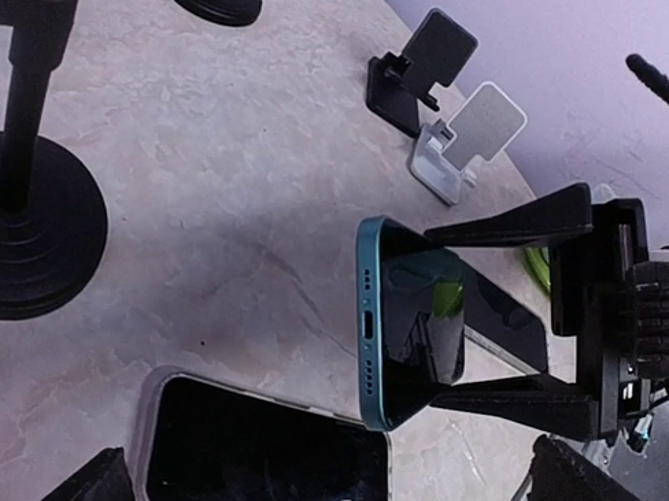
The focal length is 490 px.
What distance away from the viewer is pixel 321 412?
0.272 m

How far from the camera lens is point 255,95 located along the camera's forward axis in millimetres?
403

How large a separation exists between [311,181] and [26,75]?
0.261 metres

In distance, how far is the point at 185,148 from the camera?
1.071ft

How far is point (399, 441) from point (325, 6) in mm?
537

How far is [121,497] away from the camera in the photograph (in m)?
0.088

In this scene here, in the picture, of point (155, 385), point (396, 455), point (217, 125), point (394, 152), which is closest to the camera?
point (155, 385)

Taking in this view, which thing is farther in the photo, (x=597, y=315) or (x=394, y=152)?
(x=394, y=152)

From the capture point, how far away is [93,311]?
9.13 inches

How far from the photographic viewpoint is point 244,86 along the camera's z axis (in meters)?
0.400

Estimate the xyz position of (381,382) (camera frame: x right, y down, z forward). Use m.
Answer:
(0.014, 0.040, 0.141)

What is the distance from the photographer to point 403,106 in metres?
0.536

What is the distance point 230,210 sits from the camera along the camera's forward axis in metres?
0.323

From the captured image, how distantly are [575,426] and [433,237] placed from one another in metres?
0.107

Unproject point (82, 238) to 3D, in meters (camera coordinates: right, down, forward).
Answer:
(-0.134, -0.006, 0.235)

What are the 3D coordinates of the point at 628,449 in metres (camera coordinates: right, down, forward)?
(0.360, 0.246, 0.484)

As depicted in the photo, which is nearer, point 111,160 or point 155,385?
point 155,385

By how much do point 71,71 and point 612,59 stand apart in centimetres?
70.2

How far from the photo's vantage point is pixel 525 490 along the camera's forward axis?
0.352m

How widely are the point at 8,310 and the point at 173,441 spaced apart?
0.103 metres

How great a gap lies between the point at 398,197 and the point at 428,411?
20.2cm

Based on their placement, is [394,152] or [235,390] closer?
[235,390]

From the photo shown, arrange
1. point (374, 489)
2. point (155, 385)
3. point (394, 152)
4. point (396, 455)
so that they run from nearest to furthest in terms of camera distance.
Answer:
point (155, 385)
point (374, 489)
point (396, 455)
point (394, 152)
